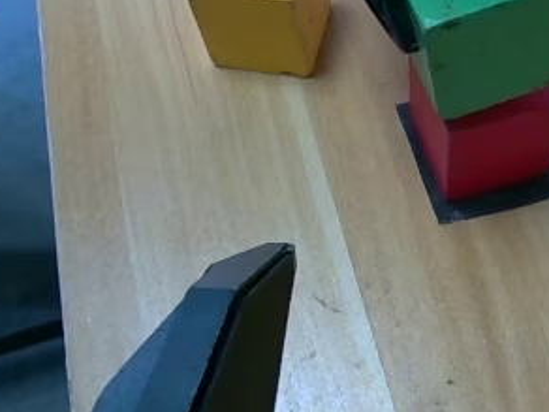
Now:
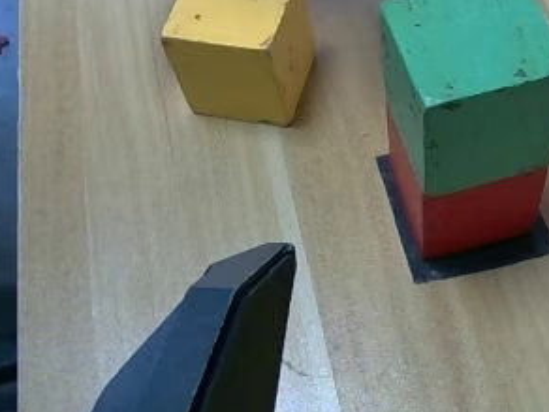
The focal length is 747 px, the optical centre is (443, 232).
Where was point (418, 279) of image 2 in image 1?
[442, 220]
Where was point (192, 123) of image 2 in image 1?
[215, 75]
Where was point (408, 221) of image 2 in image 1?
[430, 165]
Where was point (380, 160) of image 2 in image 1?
[400, 108]
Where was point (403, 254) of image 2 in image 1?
[427, 197]
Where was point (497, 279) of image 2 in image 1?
[517, 219]
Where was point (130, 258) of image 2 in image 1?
[163, 206]
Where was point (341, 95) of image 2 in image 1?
[358, 46]
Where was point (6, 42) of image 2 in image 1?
out of view
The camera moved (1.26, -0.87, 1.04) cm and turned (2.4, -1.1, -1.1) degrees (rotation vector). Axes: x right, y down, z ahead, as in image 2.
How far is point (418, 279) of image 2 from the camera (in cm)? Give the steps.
Match in image 1: (442, 220)
Lens distortion: small
With the camera's turn undone = (442, 220) rotated by (-2.4, 1.1, 1.1) degrees = (456, 251)
Parallax in x = 456 - 418 = 38 px
Pixels from centre = 456 - 443 = 13 px
Depth = (focal length · move right - pixels from centre · move ahead) / parallax = (747 · 1.26 - 13 · 1.04) / 38 = (941.22 - 13.52) / 38 = 927.7 / 38 = 24.4 cm
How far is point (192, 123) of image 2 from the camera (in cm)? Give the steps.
Match in image 1: (215, 75)
Lens distortion: small
With the camera's turn undone = (215, 75) rotated by (-2.4, 1.1, 1.1) degrees = (235, 104)
Parallax in x = 235 - 192 = 43 px
Pixels from centre = 235 - 443 = -208 px
Depth = (focal length · move right - pixels from centre · move ahead) / parallax = (747 · 1.26 - (-208) · 1.04) / 43 = (941.22 - (-216.32)) / 43 = 1157.54 / 43 = 26.9 cm
